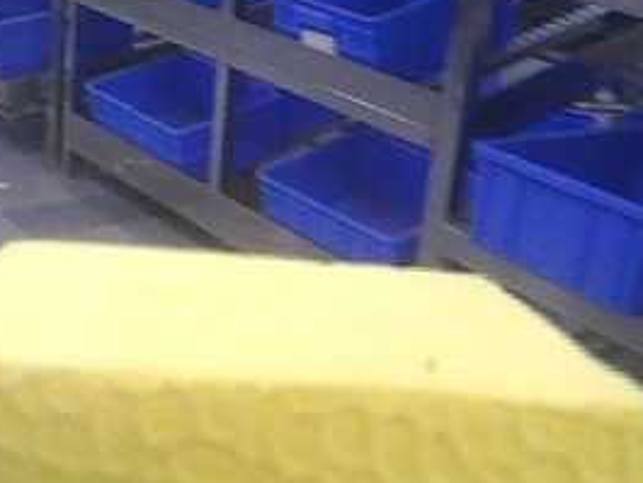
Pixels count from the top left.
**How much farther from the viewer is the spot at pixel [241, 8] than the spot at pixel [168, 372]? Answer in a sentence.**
The spot at pixel [241, 8] is more remote from the camera than the spot at pixel [168, 372] by 2.5 metres.

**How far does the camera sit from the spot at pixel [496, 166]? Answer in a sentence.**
The z-distance from the camera to the spot at pixel [496, 166] is 2.0 metres.

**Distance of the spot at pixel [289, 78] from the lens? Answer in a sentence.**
Relative to the camera, the spot at pixel [289, 78] sits at a depth of 2.4 metres.

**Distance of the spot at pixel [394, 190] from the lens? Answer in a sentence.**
From the viewpoint of this photo, the spot at pixel [394, 190] is 2.7 metres away.

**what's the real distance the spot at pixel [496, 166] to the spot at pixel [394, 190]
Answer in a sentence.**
The spot at pixel [496, 166] and the spot at pixel [394, 190] sit about 0.7 metres from each other.

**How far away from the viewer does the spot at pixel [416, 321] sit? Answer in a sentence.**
From the lens, the spot at pixel [416, 321] is about 0.1 metres away.

